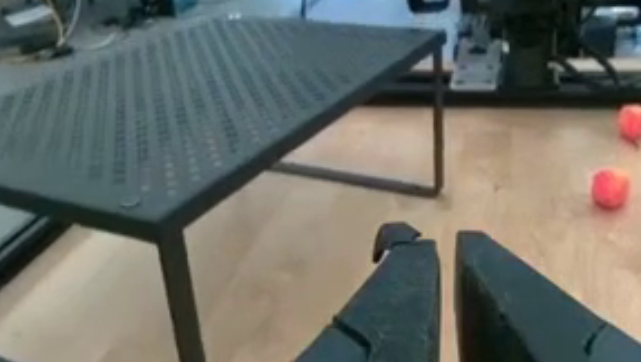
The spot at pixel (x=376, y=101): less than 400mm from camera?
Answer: No
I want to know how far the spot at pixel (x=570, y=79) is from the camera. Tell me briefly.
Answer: Along the camera's viewing axis, the spot at pixel (x=570, y=79) is 771mm out.
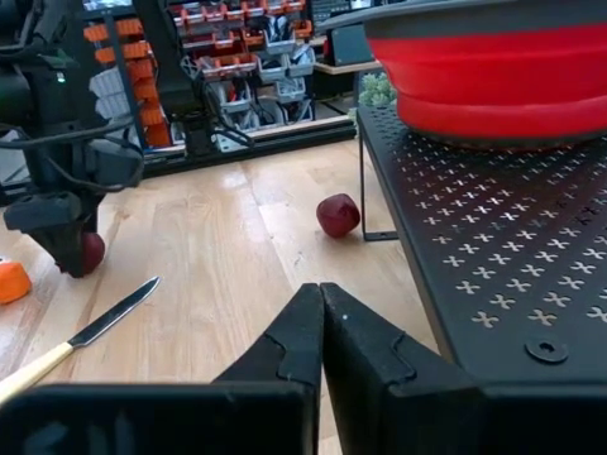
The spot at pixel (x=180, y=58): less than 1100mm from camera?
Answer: Yes
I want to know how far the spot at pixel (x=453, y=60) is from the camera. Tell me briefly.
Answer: Along the camera's viewing axis, the spot at pixel (x=453, y=60) is 212mm out.
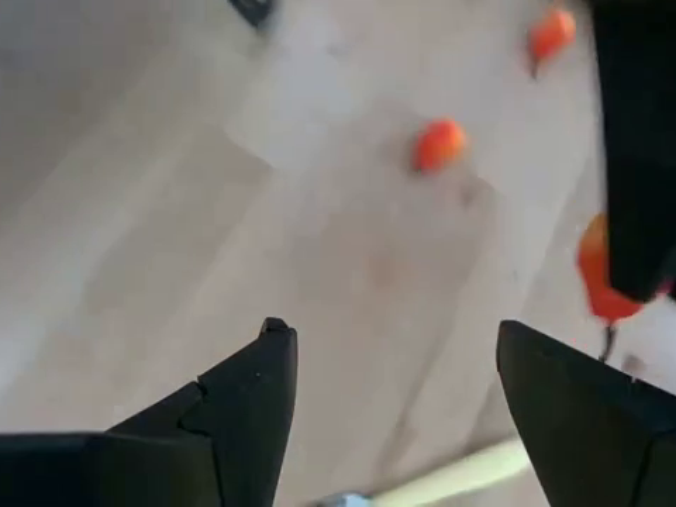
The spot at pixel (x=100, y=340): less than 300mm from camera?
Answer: Yes
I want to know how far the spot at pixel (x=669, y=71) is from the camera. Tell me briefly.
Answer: Along the camera's viewing axis, the spot at pixel (x=669, y=71) is 94mm out.
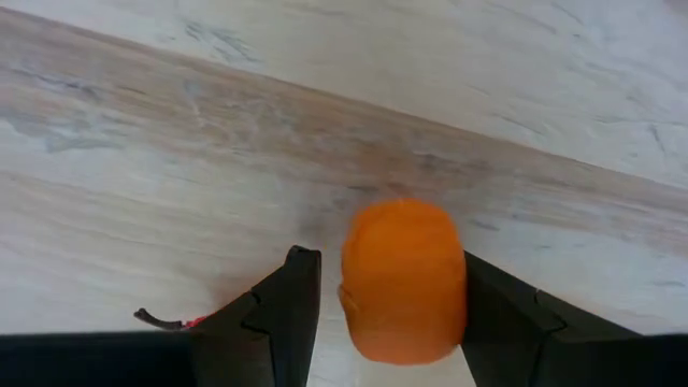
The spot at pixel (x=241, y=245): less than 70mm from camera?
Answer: No
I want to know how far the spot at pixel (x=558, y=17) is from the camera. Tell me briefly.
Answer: Along the camera's viewing axis, the spot at pixel (x=558, y=17) is 82mm out.
